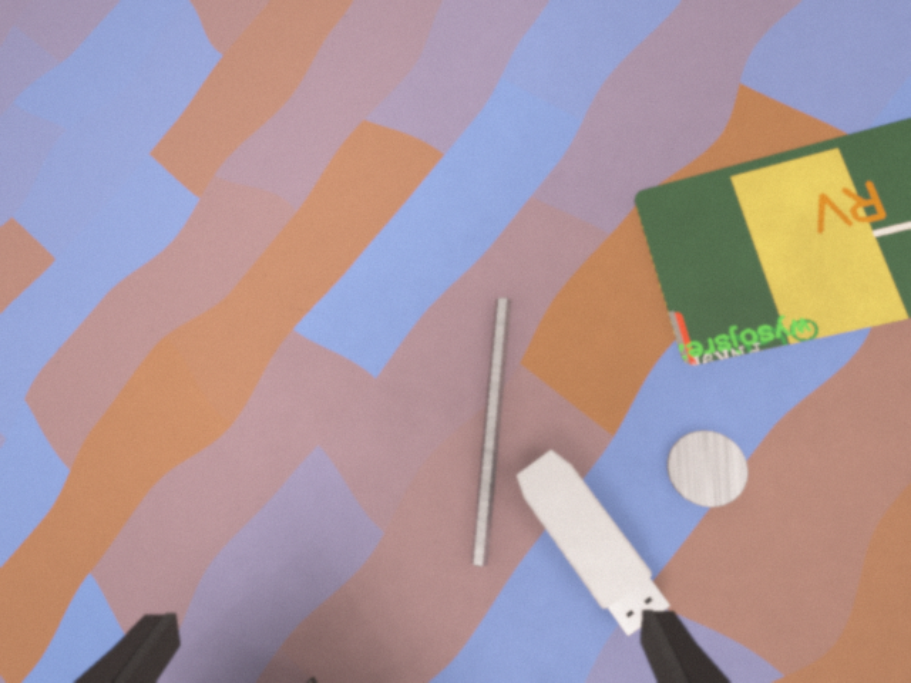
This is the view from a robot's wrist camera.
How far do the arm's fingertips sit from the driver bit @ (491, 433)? 7 cm
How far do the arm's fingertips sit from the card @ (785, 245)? 14 cm
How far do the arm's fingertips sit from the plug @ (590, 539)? 6 cm
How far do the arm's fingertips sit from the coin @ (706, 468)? 9 cm
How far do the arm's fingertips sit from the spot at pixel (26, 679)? 16 cm
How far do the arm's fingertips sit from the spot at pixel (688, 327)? 11 cm
